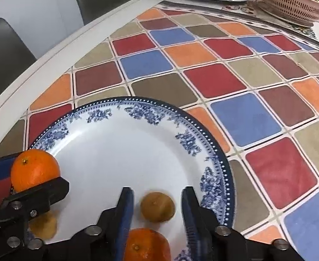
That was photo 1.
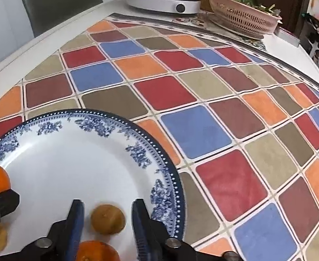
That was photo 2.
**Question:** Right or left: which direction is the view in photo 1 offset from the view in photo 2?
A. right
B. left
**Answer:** B

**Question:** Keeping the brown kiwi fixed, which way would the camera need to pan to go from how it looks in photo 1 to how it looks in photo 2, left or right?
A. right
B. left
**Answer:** A

